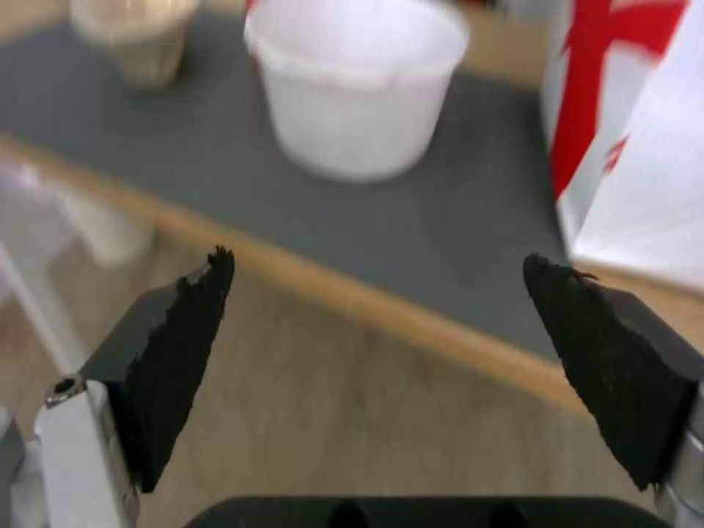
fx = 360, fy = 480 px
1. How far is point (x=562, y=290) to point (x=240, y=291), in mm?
The direct distance between point (x=562, y=290) and point (x=240, y=291) works out to 1224 mm.
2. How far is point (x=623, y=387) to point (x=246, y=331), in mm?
The direct distance between point (x=623, y=387) and point (x=246, y=331) works out to 1158 mm.
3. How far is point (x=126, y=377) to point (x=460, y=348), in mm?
The direct distance between point (x=126, y=377) and point (x=460, y=348) works out to 258 mm.
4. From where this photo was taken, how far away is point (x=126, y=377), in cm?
From the lens, point (x=126, y=377) is about 7.0 cm away.
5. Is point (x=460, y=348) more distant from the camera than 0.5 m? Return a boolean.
false
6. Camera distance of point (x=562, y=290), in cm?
Relative to the camera, point (x=562, y=290) sits at a depth of 10.6 cm.
